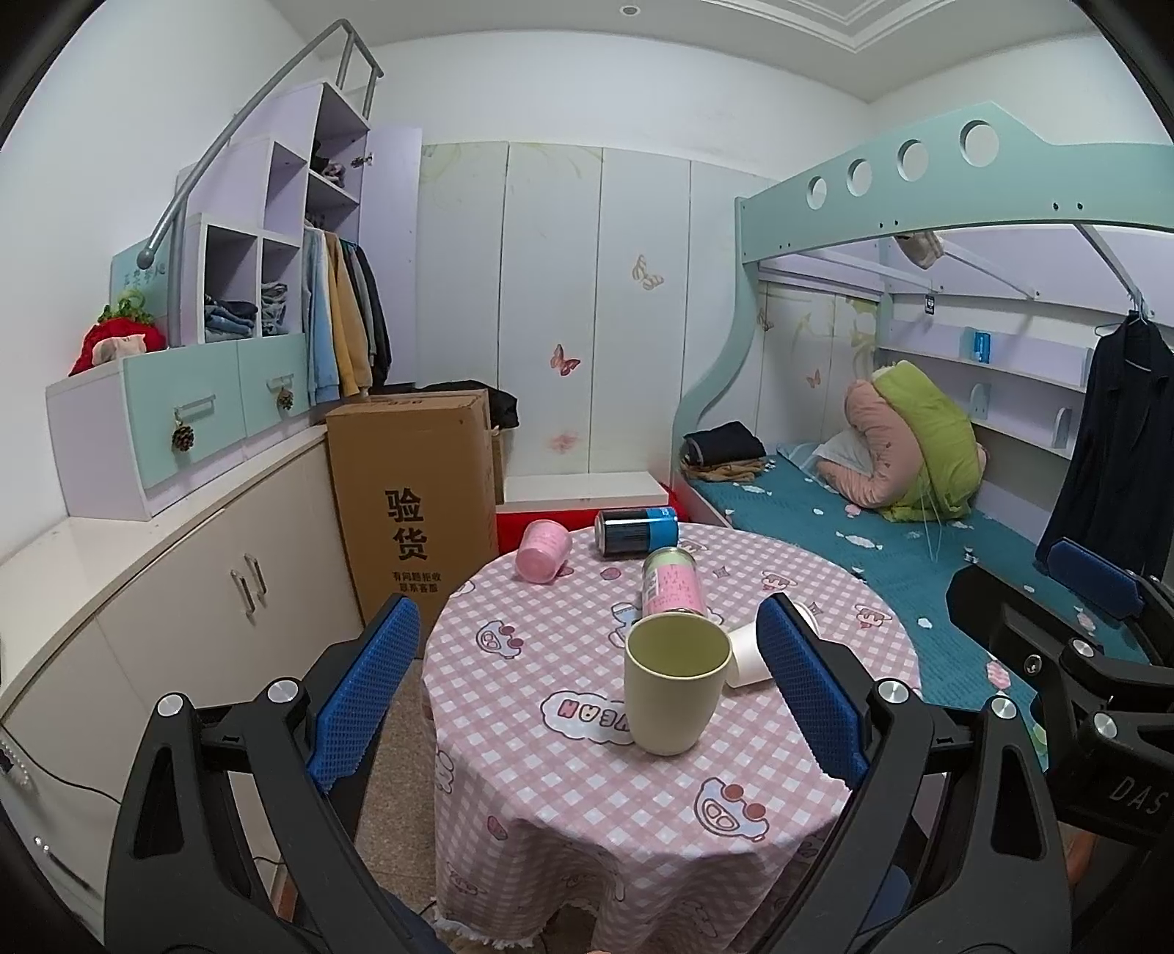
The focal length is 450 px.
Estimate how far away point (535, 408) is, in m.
1.88
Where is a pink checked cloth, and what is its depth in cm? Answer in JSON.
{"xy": [557, 792], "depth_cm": 27.7}
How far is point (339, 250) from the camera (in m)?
1.17
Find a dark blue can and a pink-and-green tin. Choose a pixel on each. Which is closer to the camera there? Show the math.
Dark blue can: pixel (636, 529), depth ≈ 62.0 cm
Pink-and-green tin: pixel (672, 583), depth ≈ 45.6 cm
Compare the depths: 45.6 < 62.0
Closer to the camera: pink-and-green tin
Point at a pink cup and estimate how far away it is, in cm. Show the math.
Pixel: (543, 551)
Edge pixels: (532, 583), (553, 521)
Size in pixels = √((553 - 532)² + (583 - 521)²) = 65 px
Real size ≈ 8.7 cm
Distance = focal length × real size / size in pixels = 450 × 8.7 / 65 = 60.2 cm
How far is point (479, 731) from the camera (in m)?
0.33
